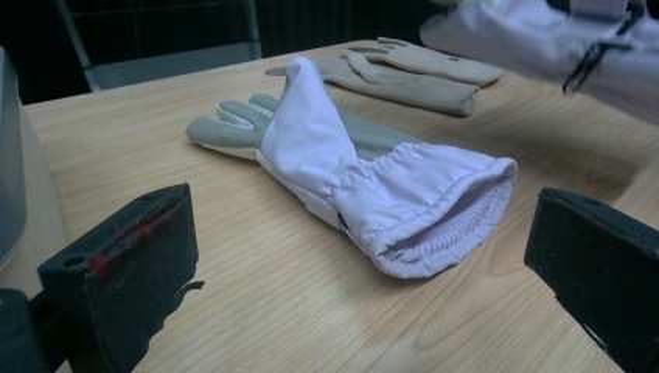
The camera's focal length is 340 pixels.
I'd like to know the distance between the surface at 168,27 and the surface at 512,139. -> Looks like 109.2 centimeters.
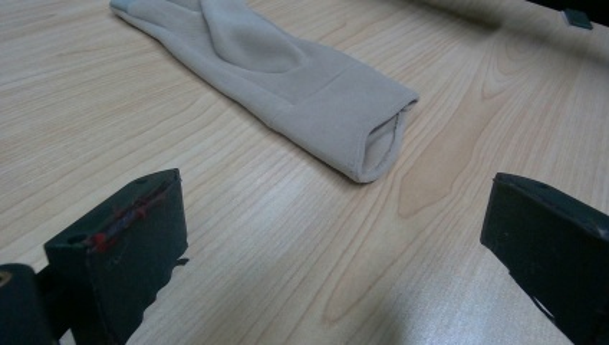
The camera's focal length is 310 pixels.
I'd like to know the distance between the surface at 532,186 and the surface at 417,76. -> Looks like 16.6 centimeters.
